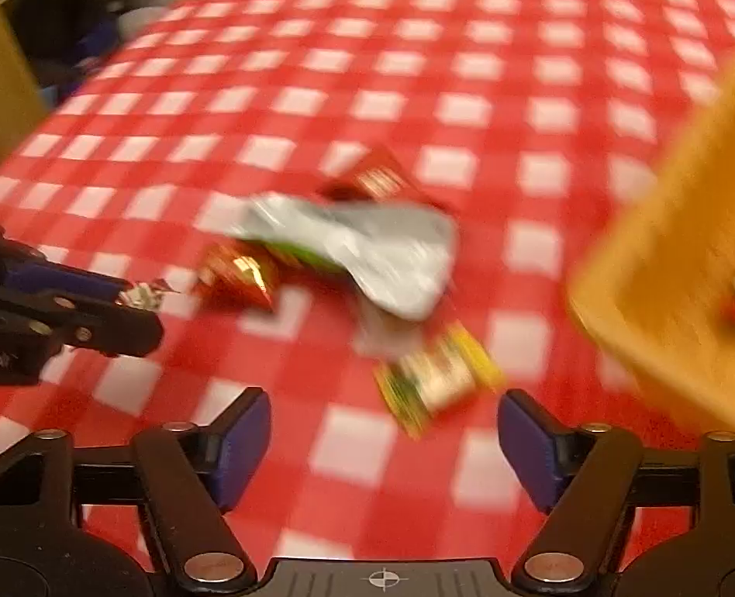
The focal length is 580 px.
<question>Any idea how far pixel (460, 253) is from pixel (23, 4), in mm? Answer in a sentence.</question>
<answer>The actual distance between pixel (460, 253) and pixel (23, 4) is close to 1179 mm.</answer>
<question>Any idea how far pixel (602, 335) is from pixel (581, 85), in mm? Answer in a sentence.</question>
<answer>The actual distance between pixel (602, 335) and pixel (581, 85) is close to 243 mm.</answer>
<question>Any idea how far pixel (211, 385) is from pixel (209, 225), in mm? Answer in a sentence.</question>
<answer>The actual distance between pixel (211, 385) and pixel (209, 225) is close to 103 mm.</answer>
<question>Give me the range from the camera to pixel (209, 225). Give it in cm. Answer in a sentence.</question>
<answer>Pixel (209, 225) appears at a camera distance of 31.0 cm.</answer>
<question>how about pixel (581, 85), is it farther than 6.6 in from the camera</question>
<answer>yes</answer>
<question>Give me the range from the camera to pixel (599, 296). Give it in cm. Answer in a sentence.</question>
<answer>From the viewpoint of this photo, pixel (599, 296) is 16.6 cm away.</answer>
